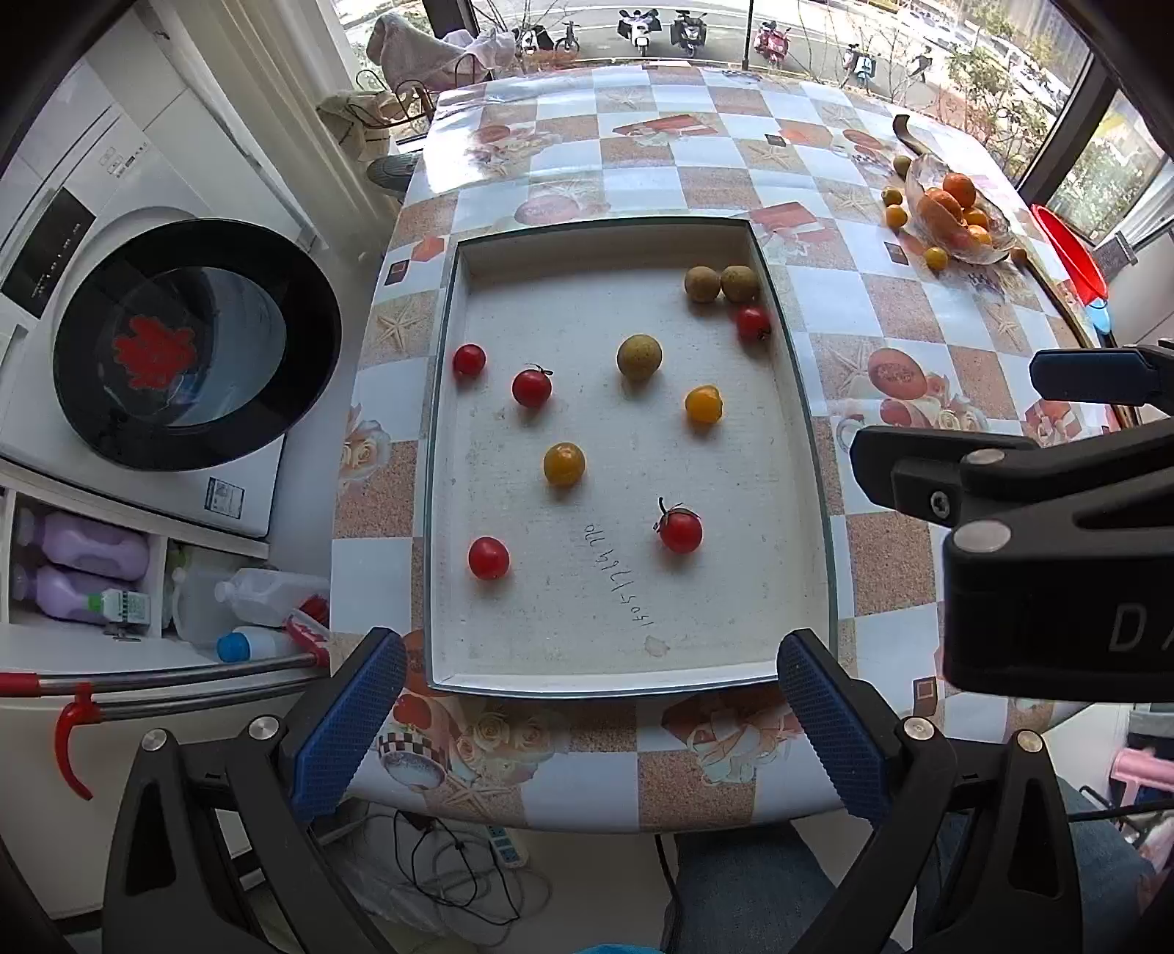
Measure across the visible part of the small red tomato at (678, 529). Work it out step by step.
Physical size ≈ 2.4 cm
Edges: (658, 521), (701, 538)
Apparent size = √((701 - 658)² + (538 - 521)²) = 46 px
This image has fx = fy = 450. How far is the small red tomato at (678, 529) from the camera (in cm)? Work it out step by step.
Distance from the camera = focal length × physical size / apparent size = 450 × 2.4 / 46 = 23.5 cm
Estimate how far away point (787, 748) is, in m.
0.210
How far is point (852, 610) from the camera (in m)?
0.230
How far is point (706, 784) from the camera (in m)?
0.210
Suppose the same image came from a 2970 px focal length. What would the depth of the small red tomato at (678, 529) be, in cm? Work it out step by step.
Distance from the camera = focal length × physical size / apparent size = 2970 × 2.4 / 46 = 155.0 cm
